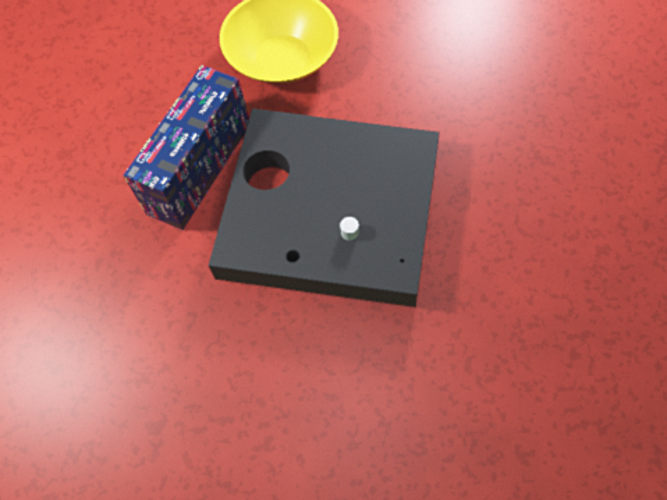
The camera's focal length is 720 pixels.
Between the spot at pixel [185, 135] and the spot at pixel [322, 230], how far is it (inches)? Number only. 6.3
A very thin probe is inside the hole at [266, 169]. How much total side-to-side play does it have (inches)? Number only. 1.9
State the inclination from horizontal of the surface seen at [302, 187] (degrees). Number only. 0
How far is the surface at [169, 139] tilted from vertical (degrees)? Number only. 90
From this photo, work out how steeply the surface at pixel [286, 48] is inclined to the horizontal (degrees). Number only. 0
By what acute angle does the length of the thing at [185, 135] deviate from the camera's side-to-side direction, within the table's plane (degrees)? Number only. 64
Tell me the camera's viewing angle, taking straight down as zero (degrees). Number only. 26
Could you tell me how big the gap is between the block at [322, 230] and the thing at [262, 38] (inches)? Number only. 1.4
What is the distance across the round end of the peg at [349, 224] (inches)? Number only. 0.7
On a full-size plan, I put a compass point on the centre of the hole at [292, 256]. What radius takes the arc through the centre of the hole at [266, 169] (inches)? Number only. 4.0
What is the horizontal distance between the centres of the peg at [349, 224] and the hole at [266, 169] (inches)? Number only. 4.4
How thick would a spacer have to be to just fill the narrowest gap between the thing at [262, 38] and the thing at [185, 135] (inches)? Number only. 1.3
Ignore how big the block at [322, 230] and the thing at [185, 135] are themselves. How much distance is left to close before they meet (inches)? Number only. 0.3
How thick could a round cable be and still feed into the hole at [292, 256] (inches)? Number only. 0.5
